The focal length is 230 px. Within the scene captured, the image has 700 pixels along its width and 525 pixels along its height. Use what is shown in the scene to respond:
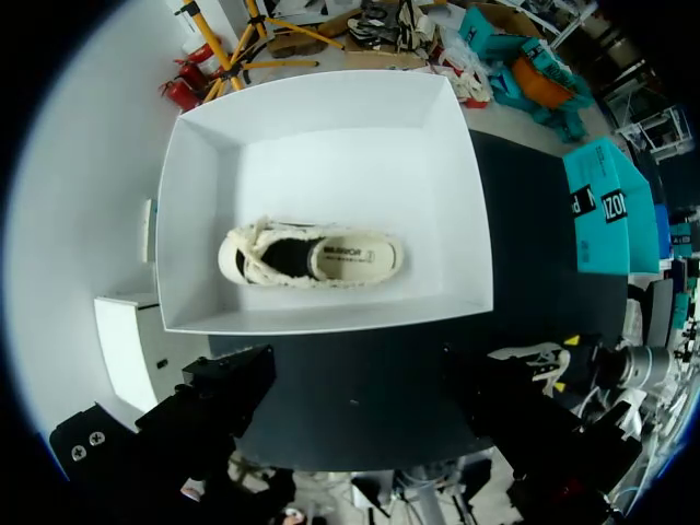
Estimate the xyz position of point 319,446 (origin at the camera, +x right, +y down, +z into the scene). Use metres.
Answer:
(-0.078, 0.340, 0.346)

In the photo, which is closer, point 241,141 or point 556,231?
point 241,141

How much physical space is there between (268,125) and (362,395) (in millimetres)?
466

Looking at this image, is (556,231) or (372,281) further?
(556,231)

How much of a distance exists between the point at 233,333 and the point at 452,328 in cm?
31.5

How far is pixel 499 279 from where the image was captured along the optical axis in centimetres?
34.9

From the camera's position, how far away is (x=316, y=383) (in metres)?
0.344

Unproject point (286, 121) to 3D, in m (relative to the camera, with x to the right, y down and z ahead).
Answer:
(-0.116, -0.233, 0.293)

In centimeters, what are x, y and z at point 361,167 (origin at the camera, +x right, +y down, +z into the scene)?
(0.2, -16.2, 33.9)

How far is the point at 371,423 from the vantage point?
1.140ft

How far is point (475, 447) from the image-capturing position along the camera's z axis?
355 millimetres

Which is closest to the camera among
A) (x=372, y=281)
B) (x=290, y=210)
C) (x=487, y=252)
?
(x=487, y=252)

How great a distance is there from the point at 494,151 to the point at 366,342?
422mm

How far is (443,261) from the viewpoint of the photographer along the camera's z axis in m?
0.335

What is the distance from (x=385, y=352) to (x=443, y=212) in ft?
0.755

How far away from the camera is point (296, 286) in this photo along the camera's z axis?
24.1 centimetres

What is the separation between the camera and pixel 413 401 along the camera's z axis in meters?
0.348

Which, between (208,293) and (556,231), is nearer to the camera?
(208,293)

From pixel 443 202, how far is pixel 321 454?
505mm

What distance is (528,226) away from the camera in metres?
0.351

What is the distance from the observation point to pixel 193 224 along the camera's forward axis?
10.59 inches

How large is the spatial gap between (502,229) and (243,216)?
442 mm

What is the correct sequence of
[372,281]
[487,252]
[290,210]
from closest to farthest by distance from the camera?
[487,252] → [372,281] → [290,210]
